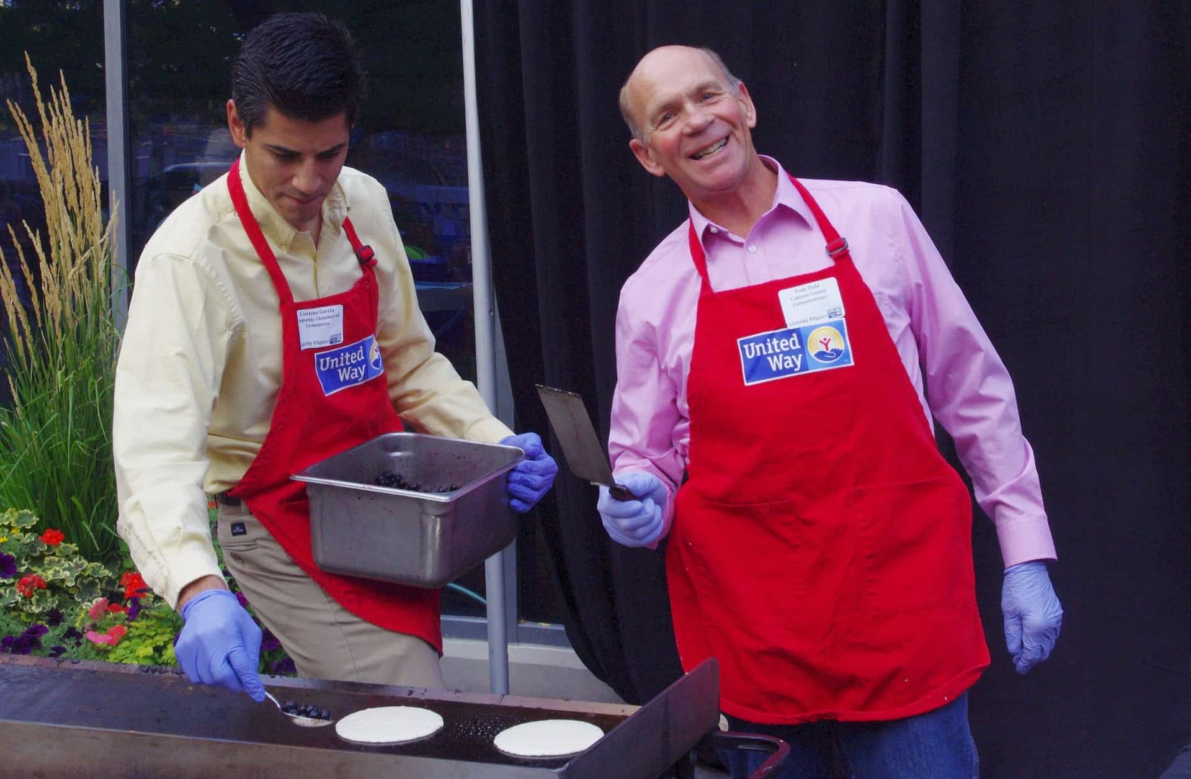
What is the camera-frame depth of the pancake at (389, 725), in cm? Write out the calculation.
Opposite edges: (334, 728), (444, 722)
Real size across the view ≈ 17.2 cm
Size in pixels = √((444 - 334)² + (728 - 722)²) = 110 px
Focal length ≈ 1210 px
Distance = focal length × real size / size in pixels = 1210 × 17.2 / 110 = 189.2 cm
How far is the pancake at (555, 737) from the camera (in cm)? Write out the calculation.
Opposite edges: (493, 738), (601, 738)
Real size across the view ≈ 16.4 cm
Size in pixels = 601 - 493 = 108 px
Distance = focal length × real size / size in pixels = 1210 × 16.4 / 108 = 183.7 cm
